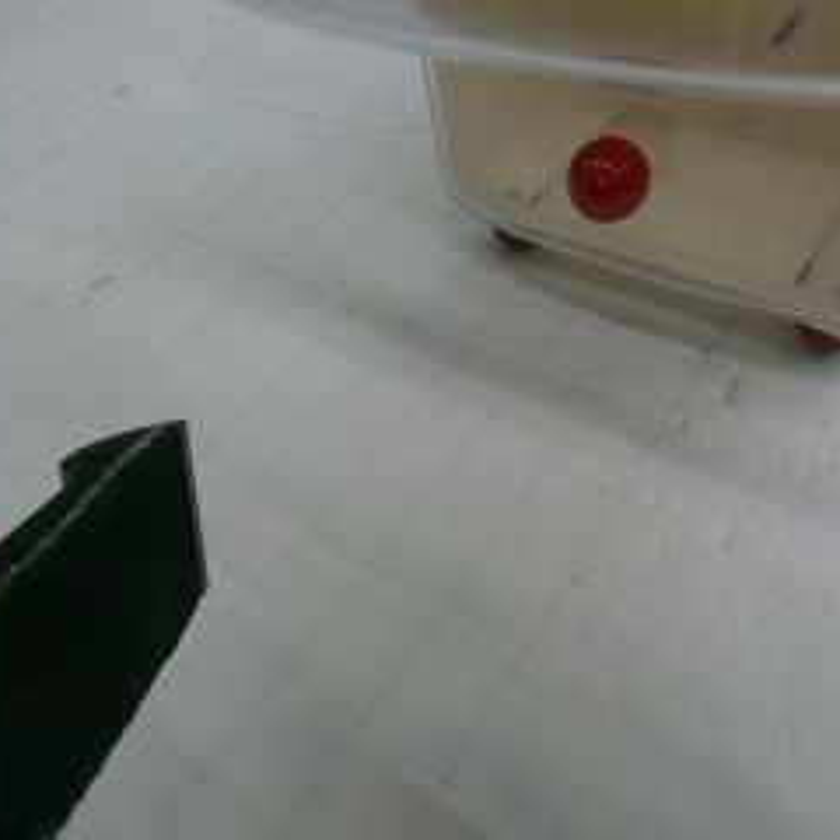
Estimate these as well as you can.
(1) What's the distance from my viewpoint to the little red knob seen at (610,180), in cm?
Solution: 15.4
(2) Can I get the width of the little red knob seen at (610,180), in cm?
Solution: 1.6
